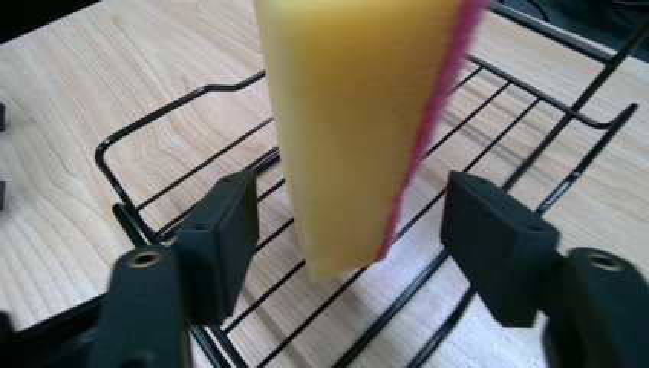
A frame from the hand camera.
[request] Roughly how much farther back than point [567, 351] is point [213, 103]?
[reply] I'd say 6.7 inches.
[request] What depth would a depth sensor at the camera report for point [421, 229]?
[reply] Point [421, 229] sits about 6.8 inches away.
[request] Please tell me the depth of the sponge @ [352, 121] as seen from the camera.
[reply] I'd estimate 2.2 inches.
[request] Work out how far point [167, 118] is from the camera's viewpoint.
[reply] Point [167, 118] sits about 8.9 inches away.
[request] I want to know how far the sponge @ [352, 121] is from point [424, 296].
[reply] roughly 4.9 inches
